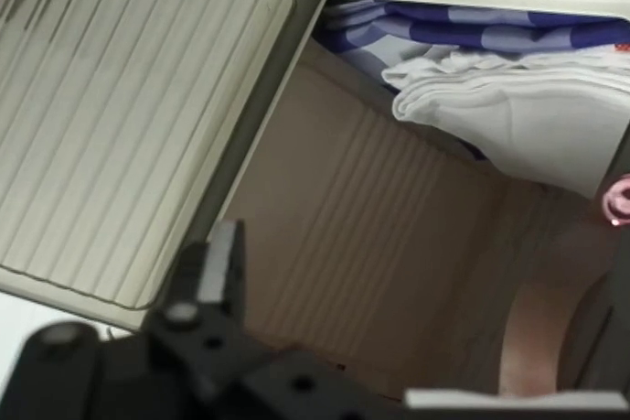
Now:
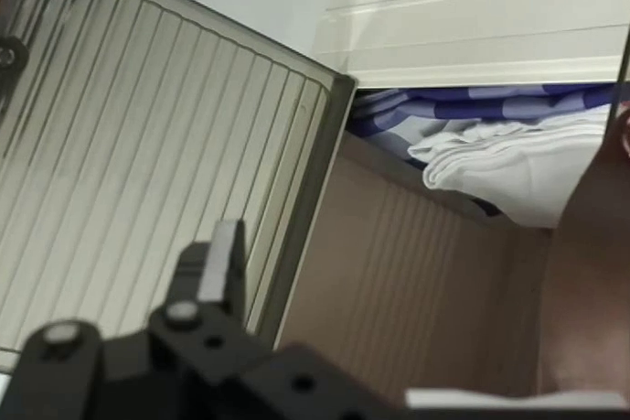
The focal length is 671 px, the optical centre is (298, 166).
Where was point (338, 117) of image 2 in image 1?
[303, 24]
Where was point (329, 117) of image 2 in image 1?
[293, 23]
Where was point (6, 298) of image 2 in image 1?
out of view
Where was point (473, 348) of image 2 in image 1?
[436, 295]
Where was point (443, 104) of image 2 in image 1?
[420, 24]
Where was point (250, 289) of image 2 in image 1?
[178, 202]
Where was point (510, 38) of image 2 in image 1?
out of view
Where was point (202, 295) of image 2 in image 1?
on the gripper
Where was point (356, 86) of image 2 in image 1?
out of view
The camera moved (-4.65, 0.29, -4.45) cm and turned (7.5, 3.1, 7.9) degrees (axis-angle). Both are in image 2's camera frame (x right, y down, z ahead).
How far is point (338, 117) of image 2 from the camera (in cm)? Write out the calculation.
In image 1: (303, 24)
Lens distortion: small
Without the rotation = (303, 24) rotated by (-7.5, -3.1, -7.9) degrees = (254, 116)
Shift in x = 254 - 338 = -84 px
Pixels from centre = 254 - 298 = -44 px
Depth = (focal length * move right - pixels from centre * move ahead) / shift = (671 * (-4.65) - (-44) * (-4.45)) / (-84) = (-3120.15 - 195.8) / (-84) = -3315.95 / (-84) = 39.5 cm
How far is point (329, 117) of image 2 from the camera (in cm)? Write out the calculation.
In image 1: (293, 23)
Lens distortion: small
Without the rotation = (293, 23) rotated by (-7.5, -3.1, -7.9) degrees = (244, 117)
Shift in x = 244 - 329 = -85 px
Pixels from centre = 244 - 298 = -54 px
Depth = (focal length * move right - pixels from centre * move ahead) / shift = (671 * (-4.65) - (-54) * (-4.45)) / (-85) = (-3120.15 - 240.3) / (-85) = -3360.45 / (-85) = 39.5 cm
